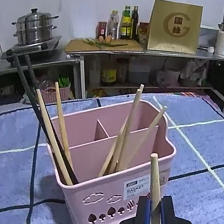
Tell me which of the steamer pot @ (35, 28) and the wooden chopstick @ (155, 182) sits nearer to the lens.
(A) the steamer pot
(B) the wooden chopstick
Answer: B
Tell me which of the metal counter @ (159, 52) and the pink utensil basket @ (122, 182) sits nearer to the lens.
(A) the pink utensil basket
(B) the metal counter
Answer: A
Tell me which of pixel (68, 50) and pixel (28, 189) sits nearer to the lens.
(A) pixel (68, 50)
(B) pixel (28, 189)
Answer: B
Tell me which of pixel (21, 92) and pixel (112, 67) sits nearer to the lens.
(A) pixel (112, 67)
(B) pixel (21, 92)
Answer: B
Tell me which of pixel (43, 82) and pixel (188, 176) sits nearer to the lens.
(A) pixel (188, 176)
(B) pixel (43, 82)
Answer: A
Tell me the distance from the camera to pixel (51, 39).
(A) 0.85m
(B) 1.22m
Answer: B
Tell me how far it is between the metal counter @ (159, 52) and the pink utensil basket @ (122, 182).
(A) 4.24m
(B) 0.51m
(C) 2.09m
(D) 1.03m
Answer: D
